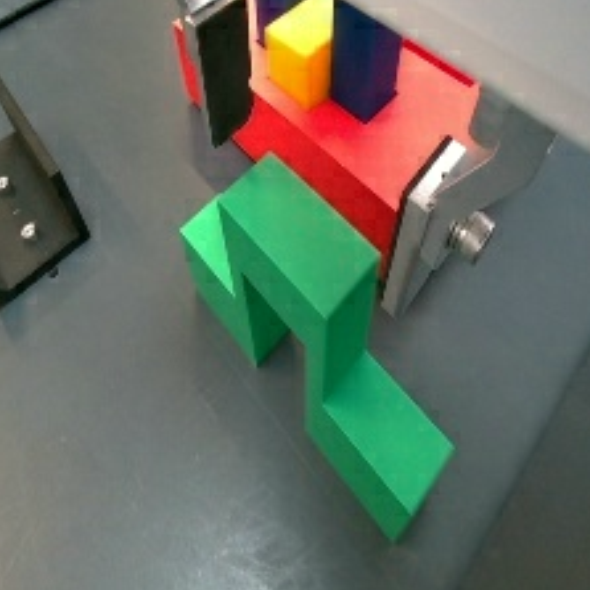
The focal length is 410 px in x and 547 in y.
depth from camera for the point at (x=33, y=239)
Maybe 278 millimeters.
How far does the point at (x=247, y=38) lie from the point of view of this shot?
Depth: 148 millimeters.
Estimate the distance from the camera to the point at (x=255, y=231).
158 millimeters from the camera.
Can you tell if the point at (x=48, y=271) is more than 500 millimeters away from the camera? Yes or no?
No.
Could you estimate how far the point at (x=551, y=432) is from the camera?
It's about 213 millimeters away.
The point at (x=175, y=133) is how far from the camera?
It's roughly 336 millimeters from the lens.
